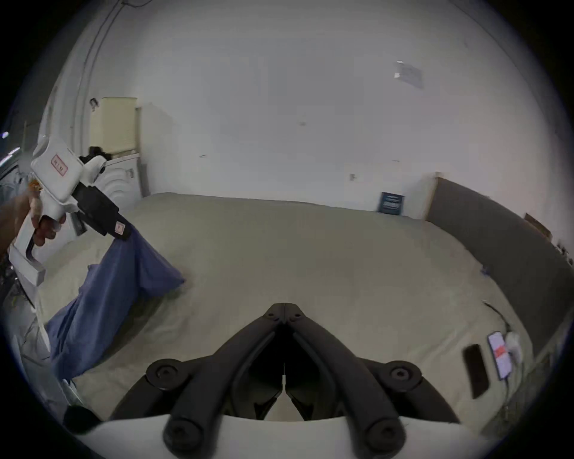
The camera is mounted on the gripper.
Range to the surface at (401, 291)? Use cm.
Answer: Depth: 37.3 centimeters.
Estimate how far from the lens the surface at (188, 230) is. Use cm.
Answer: That's 59.3 centimeters.
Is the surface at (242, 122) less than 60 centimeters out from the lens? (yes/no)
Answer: No.
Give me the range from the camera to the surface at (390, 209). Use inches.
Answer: That's 39.5 inches.
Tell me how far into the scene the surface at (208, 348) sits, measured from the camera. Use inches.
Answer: 9.2 inches from the camera.
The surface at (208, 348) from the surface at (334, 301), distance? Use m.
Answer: Looks like 0.283 meters.
